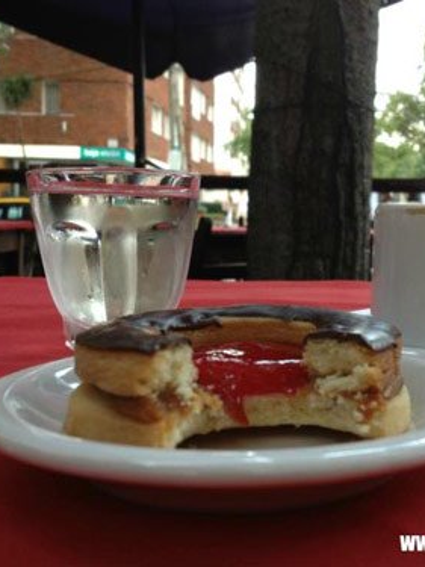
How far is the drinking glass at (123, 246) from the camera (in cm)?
74.3
